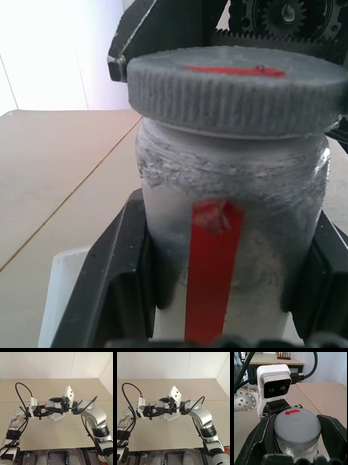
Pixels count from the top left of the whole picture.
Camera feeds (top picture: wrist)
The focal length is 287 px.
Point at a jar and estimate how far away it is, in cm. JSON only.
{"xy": [231, 210], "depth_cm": 5.5}
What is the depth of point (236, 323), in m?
0.067
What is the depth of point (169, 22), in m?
0.073
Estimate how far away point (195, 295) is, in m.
0.063
